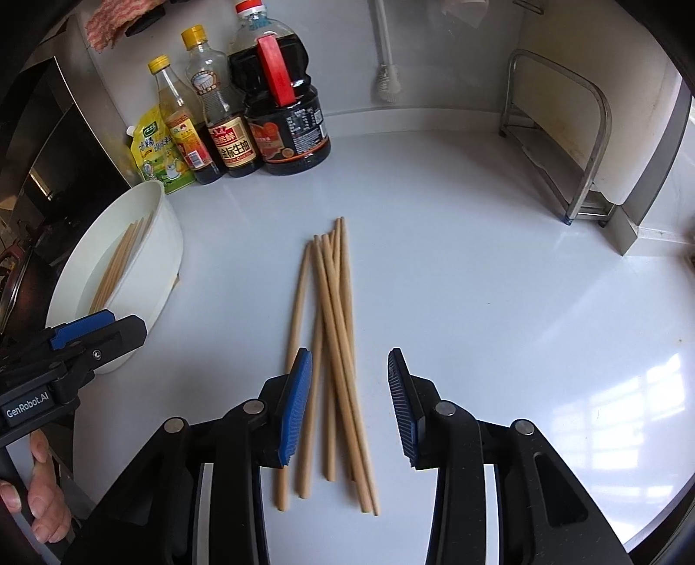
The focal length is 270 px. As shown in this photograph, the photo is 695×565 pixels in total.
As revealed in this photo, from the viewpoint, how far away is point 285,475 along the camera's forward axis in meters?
0.157

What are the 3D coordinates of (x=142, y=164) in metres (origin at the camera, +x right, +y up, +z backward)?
(-0.403, 0.258, -0.355)

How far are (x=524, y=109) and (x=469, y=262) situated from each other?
278 mm

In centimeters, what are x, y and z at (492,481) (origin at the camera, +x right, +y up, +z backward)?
(10.0, -13.0, -13.4)

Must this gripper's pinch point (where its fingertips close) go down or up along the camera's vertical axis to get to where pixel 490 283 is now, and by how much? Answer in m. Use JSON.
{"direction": "up", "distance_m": 0.048}

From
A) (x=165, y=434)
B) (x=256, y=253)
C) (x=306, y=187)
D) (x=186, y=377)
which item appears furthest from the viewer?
(x=306, y=187)

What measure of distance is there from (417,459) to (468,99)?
1.503 feet

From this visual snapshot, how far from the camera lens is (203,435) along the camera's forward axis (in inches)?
2.71

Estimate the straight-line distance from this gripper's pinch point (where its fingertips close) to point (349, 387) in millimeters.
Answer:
56

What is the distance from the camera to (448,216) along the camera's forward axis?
10.11 inches

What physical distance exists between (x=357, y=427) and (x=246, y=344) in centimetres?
12.0

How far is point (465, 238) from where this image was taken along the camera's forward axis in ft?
0.783

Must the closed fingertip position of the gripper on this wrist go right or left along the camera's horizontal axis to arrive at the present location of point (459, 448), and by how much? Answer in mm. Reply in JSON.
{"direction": "right", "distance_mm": 29}

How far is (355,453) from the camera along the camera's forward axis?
0.155 m

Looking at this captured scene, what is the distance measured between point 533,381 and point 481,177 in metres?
0.245

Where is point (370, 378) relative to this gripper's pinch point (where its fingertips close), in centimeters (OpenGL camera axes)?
(1.5, -2.4, -6.1)

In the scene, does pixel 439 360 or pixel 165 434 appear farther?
pixel 439 360

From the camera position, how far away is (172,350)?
0.748 ft

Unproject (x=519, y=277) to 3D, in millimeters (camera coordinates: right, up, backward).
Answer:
(156, 17, -209)

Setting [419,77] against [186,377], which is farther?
[419,77]

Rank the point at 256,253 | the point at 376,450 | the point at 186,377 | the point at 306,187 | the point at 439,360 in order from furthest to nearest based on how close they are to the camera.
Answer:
the point at 306,187 → the point at 256,253 → the point at 186,377 → the point at 439,360 → the point at 376,450

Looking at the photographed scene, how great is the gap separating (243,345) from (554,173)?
40.9 centimetres

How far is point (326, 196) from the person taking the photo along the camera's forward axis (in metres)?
0.300

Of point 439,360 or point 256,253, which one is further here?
point 256,253

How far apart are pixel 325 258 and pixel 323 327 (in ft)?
0.215

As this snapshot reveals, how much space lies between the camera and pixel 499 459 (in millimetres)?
63

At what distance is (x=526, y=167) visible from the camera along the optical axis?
0.940 feet
